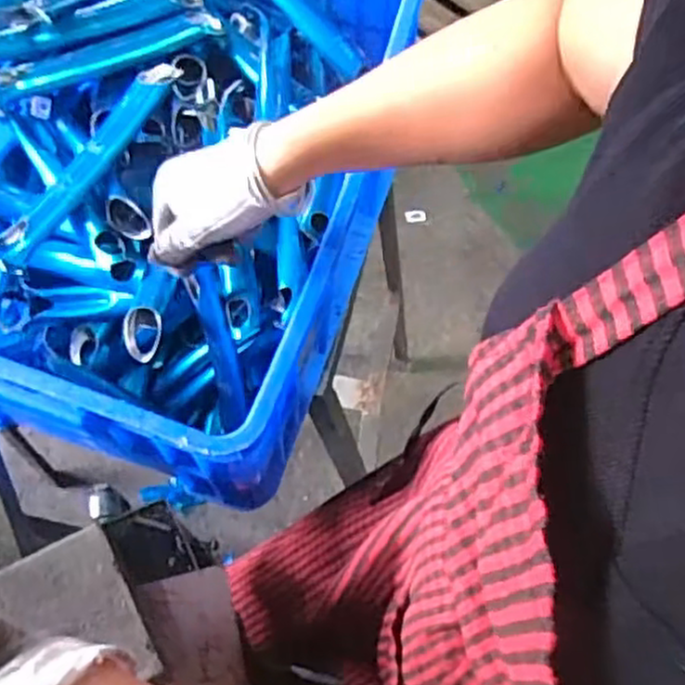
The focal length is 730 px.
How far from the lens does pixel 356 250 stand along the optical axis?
0.766 meters

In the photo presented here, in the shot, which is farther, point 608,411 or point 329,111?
point 329,111

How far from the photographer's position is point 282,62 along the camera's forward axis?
0.705m

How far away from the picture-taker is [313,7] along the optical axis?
2.319 ft

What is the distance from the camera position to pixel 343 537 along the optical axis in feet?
2.043

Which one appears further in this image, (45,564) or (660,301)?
(45,564)

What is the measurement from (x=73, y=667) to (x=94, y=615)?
0.120m

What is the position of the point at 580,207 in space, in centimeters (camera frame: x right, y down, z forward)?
(8.1, -4.5, 25.1)

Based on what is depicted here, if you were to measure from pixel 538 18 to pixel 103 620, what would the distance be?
1.337ft

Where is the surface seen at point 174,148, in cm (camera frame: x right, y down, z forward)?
(-14.4, -16.5, 64.0)

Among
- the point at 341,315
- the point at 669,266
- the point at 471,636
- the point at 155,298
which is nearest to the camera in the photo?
the point at 669,266

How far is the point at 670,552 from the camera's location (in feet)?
0.629

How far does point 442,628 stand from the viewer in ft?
1.319

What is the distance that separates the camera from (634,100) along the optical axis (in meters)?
0.222

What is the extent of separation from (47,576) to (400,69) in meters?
0.360

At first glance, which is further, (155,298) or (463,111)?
(155,298)

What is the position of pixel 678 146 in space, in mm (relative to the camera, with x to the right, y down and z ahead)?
(93, -54, 204)

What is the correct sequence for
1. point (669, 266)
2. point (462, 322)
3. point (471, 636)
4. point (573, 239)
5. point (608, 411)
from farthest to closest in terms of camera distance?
point (462, 322) → point (471, 636) → point (573, 239) → point (608, 411) → point (669, 266)

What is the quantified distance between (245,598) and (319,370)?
0.778 ft

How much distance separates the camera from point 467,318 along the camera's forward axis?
1.433 meters

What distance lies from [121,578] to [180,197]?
0.796 ft

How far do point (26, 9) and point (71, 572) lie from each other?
449mm

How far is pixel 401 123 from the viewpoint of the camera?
0.430 metres
